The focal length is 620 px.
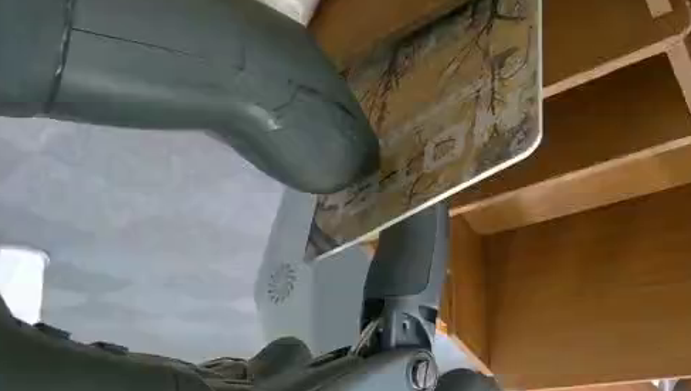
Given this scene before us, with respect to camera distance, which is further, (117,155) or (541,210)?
(117,155)

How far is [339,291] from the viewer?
136.7 centimetres

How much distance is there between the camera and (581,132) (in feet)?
0.49

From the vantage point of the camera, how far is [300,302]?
1.31m

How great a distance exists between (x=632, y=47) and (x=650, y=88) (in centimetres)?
2.4

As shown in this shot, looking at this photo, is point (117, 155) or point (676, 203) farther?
point (117, 155)

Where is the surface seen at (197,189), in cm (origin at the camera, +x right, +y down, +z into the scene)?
(-51.6, -2.0, 217.2)

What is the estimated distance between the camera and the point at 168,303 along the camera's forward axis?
360.8cm

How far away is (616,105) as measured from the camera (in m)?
0.14

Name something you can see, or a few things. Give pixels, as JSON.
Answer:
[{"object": "patterned card", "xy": [446, 111]}]

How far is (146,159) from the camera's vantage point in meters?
1.97

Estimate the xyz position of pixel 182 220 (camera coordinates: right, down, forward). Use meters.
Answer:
(-0.640, 0.100, 2.425)

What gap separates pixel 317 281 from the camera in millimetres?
1320

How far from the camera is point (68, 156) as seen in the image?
196.2 centimetres

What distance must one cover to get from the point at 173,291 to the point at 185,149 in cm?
164.9

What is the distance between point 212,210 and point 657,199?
2225 millimetres

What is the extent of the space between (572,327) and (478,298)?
3.6 centimetres
